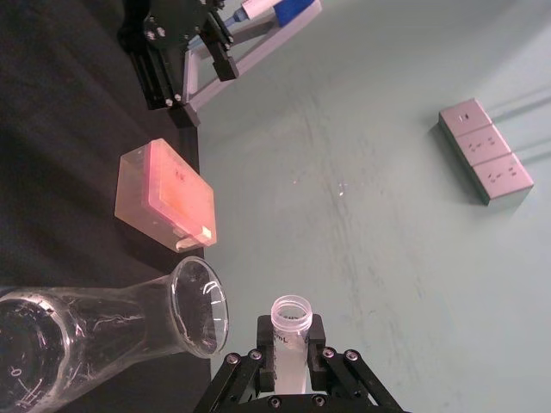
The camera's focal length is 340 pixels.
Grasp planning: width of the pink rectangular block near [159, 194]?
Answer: It measures about 9.6 centimeters.
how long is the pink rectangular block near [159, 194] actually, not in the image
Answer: About 13.8 centimeters.
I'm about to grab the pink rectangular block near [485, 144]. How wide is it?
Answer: Somewhere near 8.6 centimeters.
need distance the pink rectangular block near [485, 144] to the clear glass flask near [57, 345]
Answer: roughly 84.6 centimeters
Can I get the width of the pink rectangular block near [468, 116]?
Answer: Looks like 8.9 centimeters.
